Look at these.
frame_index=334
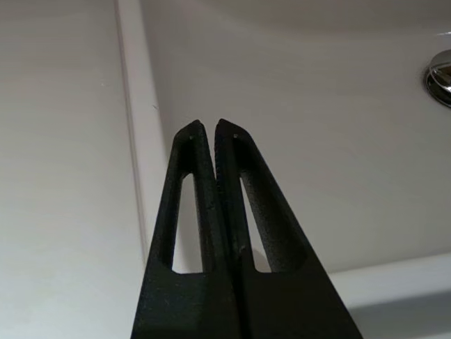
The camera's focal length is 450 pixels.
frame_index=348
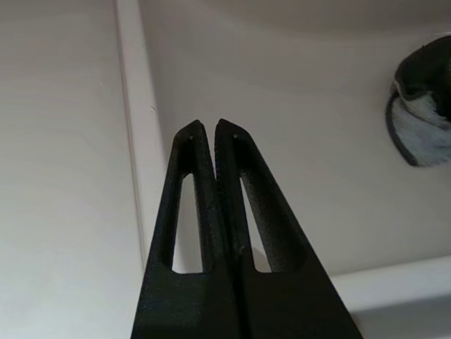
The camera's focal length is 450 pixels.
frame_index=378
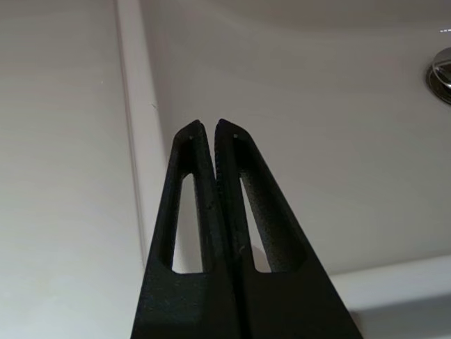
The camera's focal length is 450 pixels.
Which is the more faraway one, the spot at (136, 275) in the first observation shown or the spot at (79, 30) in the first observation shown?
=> Ranking the spot at (136, 275) in the first observation shown and the spot at (79, 30) in the first observation shown by depth, the farther comes out as the spot at (79, 30) in the first observation shown.
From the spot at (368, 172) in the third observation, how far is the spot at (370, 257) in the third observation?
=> The Euclidean distance from the spot at (368, 172) in the third observation to the spot at (370, 257) in the third observation measures 7.4 cm.
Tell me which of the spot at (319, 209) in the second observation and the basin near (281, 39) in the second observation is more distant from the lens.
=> Of the spot at (319, 209) in the second observation and the basin near (281, 39) in the second observation, the more remote from the camera is the basin near (281, 39) in the second observation.
